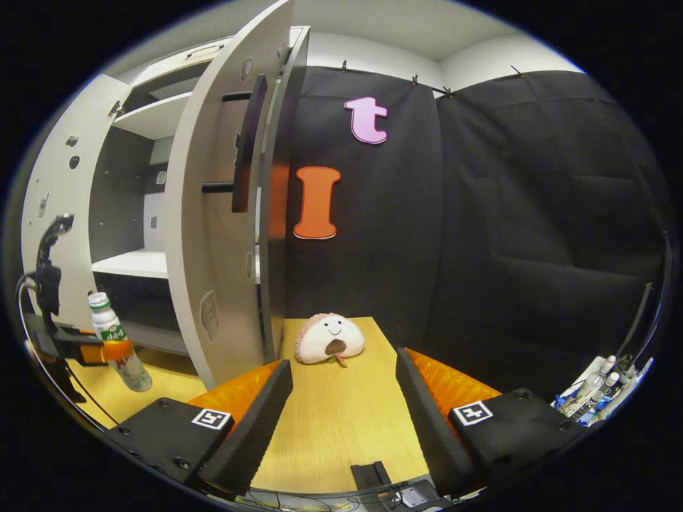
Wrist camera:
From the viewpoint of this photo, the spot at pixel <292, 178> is 81.9 cm away.
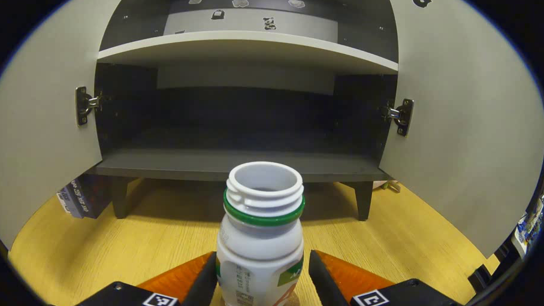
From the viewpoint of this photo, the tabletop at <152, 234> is 23.6 cm away.
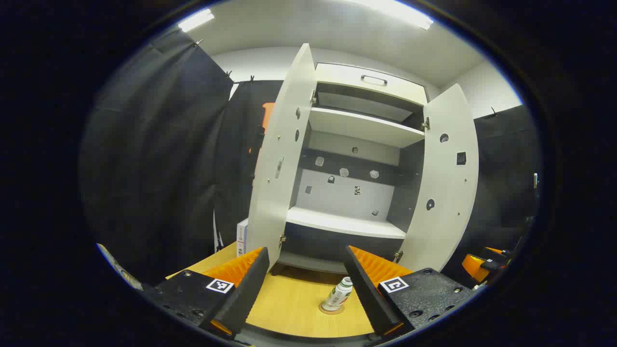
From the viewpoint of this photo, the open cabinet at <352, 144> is 78.2 cm away.
